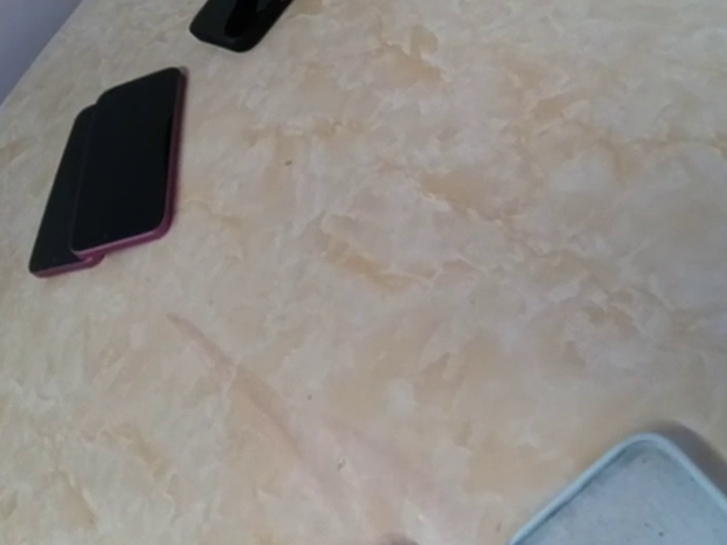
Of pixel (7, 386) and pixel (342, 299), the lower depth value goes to pixel (342, 299).
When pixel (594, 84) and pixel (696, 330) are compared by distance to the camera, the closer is pixel (696, 330).
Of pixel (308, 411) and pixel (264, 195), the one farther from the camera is pixel (264, 195).
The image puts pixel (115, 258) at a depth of 0.427 metres.
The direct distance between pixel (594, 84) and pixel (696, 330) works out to 0.129 metres.
